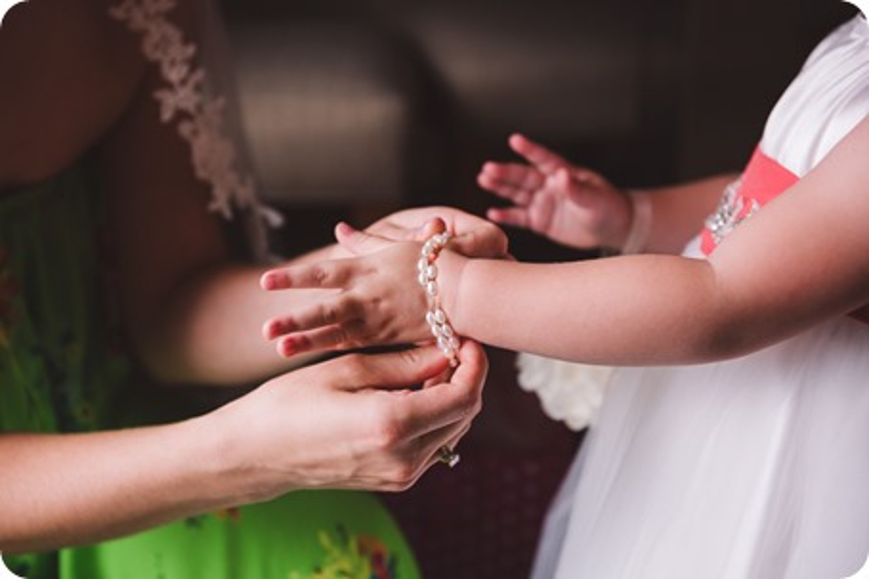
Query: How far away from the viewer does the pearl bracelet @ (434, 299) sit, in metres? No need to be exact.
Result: 0.65m.
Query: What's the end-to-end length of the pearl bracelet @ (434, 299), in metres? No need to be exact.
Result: 0.05m.
